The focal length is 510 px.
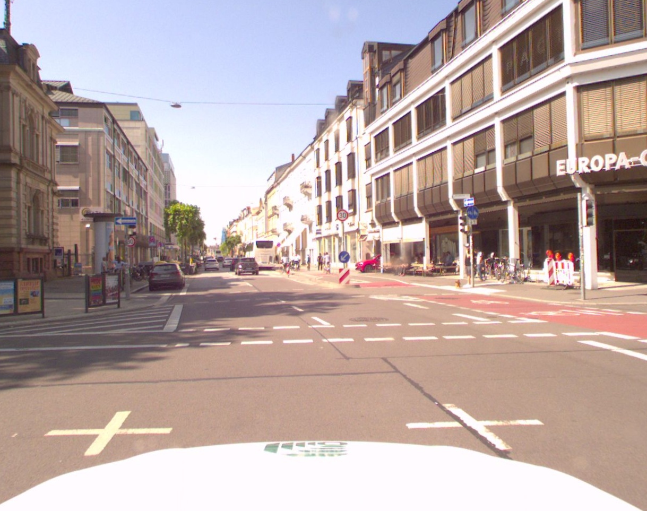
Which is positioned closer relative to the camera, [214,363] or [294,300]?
[214,363]

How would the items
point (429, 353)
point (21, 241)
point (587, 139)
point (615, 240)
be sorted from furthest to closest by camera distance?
point (21, 241)
point (615, 240)
point (587, 139)
point (429, 353)

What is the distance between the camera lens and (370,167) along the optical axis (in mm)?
42187

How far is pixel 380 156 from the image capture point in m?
39.1

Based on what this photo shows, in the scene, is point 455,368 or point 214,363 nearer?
point 455,368

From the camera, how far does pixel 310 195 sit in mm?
65113

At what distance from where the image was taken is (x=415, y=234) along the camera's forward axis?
113 ft

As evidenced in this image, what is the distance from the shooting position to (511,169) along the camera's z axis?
2273 centimetres

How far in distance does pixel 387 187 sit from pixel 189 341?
3054cm

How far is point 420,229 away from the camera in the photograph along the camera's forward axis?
3360 centimetres

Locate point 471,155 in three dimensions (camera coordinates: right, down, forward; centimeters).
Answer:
(741, -502, 2640)

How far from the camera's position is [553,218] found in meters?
24.9

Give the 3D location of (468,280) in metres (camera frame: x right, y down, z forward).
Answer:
(6.41, 1.11, 23.26)

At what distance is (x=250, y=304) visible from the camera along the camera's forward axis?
16.1m

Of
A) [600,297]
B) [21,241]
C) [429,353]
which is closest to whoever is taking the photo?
[429,353]

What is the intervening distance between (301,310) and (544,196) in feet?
42.7

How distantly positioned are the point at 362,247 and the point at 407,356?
37.2m

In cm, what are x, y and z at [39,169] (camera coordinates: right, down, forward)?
(-1816, -544, 3186)

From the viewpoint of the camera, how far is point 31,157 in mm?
31324

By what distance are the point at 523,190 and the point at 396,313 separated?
1220 cm

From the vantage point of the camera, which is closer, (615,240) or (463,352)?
(463,352)

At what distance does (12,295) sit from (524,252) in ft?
80.6

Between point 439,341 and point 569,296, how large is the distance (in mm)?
10399
